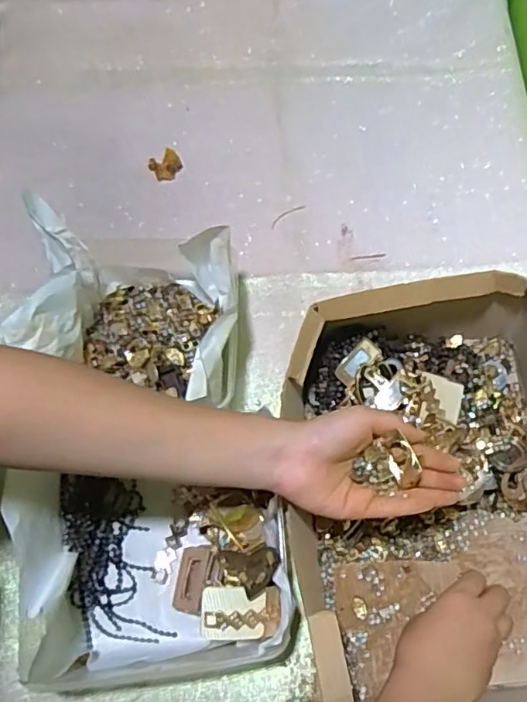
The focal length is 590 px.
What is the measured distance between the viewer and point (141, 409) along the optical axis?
1.228 ft

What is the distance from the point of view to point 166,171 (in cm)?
67.2

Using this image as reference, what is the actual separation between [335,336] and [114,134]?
1.177 feet

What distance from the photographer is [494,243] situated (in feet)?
1.966

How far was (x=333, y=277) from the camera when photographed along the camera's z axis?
609mm

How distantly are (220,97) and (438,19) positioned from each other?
0.274 meters

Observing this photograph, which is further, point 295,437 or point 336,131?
point 336,131

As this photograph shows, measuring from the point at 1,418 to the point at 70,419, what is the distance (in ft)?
0.116

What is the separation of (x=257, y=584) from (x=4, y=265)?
1.390 ft

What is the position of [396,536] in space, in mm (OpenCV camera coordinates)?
(117, 164, 492)

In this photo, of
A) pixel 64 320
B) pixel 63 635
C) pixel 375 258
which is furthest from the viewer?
pixel 375 258

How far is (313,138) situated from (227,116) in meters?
0.101

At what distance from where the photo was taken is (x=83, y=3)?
0.760m

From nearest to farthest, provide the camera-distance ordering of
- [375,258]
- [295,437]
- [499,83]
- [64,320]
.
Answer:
1. [295,437]
2. [64,320]
3. [375,258]
4. [499,83]

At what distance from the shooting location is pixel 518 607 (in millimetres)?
461

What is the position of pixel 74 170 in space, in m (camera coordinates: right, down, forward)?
(-0.198, -0.189, 0.685)

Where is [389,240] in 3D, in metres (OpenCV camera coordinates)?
(0.135, -0.114, 0.622)

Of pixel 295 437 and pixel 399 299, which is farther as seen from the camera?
pixel 399 299

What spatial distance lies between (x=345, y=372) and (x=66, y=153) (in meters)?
0.410

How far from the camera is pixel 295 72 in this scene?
71.9cm

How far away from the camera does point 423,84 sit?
703 mm

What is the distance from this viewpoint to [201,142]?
69.2 centimetres

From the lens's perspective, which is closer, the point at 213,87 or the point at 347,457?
the point at 347,457
